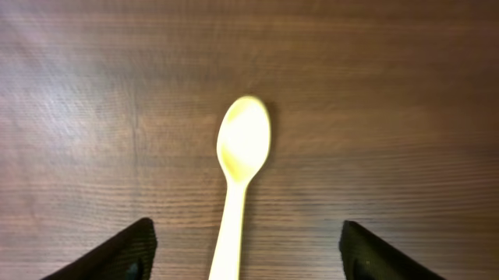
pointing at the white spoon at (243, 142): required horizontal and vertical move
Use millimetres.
left 3mm / up 1mm
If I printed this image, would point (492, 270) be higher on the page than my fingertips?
no
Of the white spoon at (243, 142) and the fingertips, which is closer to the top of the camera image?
the white spoon at (243, 142)
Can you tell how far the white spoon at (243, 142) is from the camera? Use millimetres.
163mm
